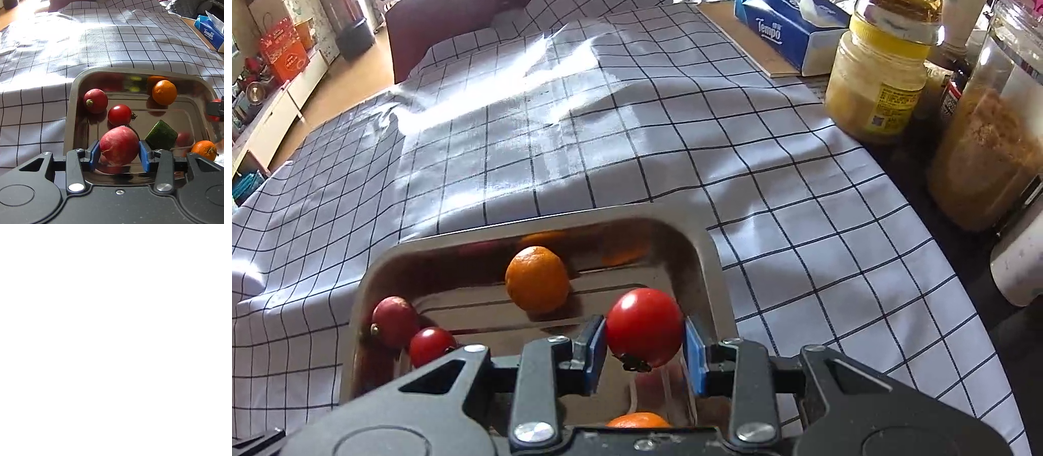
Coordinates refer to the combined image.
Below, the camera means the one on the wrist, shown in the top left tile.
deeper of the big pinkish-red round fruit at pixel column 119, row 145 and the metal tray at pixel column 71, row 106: The metal tray
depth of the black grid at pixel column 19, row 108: 21.5 cm
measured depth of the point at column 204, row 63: 31.4 cm
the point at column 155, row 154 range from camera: 10.2 cm
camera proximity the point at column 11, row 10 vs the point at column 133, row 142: The point at column 133, row 142
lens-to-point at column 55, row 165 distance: 9.3 cm
